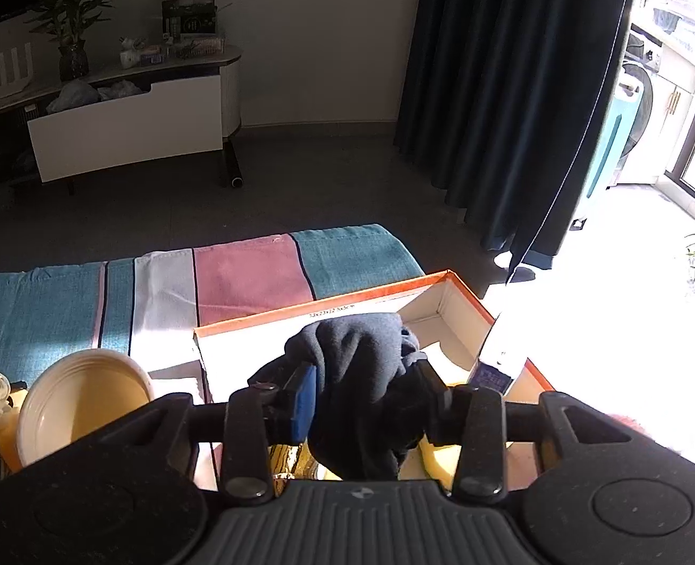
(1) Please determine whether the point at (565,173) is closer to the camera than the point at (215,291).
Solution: No.
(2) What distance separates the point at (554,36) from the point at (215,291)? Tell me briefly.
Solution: About 0.894 m.
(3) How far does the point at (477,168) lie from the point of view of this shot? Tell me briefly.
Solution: 1.130 m, roughly.
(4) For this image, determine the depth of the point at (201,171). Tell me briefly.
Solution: Roughly 1.319 m.
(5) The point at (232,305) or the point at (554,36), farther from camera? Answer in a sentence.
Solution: The point at (554,36) lies farther out.
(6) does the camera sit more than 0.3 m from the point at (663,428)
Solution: Yes.
